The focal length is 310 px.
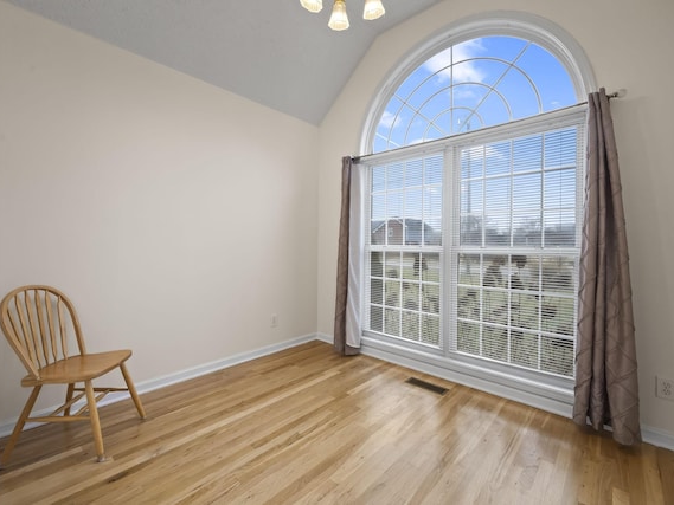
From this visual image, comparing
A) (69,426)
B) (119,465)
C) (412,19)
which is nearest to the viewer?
(119,465)

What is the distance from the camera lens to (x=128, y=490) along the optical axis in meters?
1.43

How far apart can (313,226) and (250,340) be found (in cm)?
147

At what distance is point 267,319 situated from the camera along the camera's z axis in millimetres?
3242

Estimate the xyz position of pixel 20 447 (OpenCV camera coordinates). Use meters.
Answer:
(-1.81, 1.12, 1.69)

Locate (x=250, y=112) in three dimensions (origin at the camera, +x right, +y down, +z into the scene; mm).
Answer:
(-871, -1399, 3048)

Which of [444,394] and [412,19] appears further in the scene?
[412,19]

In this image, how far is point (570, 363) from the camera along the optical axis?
2.22m

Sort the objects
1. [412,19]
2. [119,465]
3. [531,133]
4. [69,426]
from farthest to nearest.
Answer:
[412,19] > [531,133] > [69,426] > [119,465]

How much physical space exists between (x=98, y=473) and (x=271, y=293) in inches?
77.2

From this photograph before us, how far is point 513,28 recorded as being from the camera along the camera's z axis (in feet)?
8.05

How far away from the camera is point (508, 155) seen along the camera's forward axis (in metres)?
2.48

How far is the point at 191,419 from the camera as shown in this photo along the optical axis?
203 centimetres

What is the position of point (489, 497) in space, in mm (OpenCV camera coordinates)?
(715, 1152, 1470)

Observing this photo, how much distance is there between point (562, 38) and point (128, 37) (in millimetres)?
3098

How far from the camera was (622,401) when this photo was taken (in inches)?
71.3

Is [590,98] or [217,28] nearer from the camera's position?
[590,98]

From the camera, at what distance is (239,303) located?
3002 millimetres

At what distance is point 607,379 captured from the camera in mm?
1895

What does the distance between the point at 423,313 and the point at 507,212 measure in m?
1.16

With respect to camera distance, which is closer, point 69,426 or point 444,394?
point 69,426

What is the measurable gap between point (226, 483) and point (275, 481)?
239mm

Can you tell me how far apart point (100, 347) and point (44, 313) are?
16.2 inches
